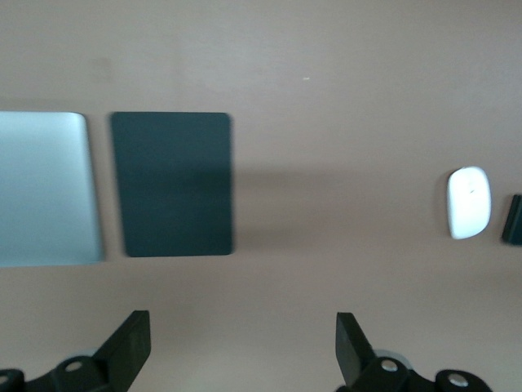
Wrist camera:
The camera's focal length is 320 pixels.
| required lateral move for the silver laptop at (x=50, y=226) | Left. |
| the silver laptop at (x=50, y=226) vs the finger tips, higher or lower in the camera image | Higher. |
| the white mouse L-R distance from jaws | 315 mm to the right. |
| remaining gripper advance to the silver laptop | 272 mm. |
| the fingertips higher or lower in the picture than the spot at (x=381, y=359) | Higher. |
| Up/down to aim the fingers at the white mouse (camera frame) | Up. |
